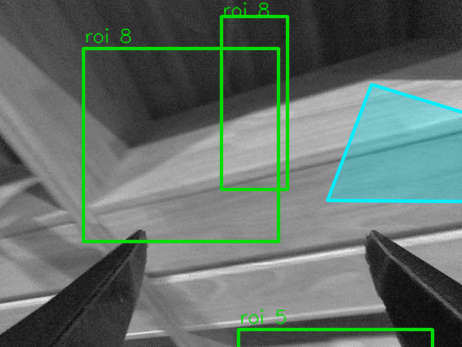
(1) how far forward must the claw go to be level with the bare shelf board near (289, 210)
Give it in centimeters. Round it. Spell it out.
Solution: twenty-two centimetres
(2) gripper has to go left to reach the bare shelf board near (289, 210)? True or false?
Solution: false
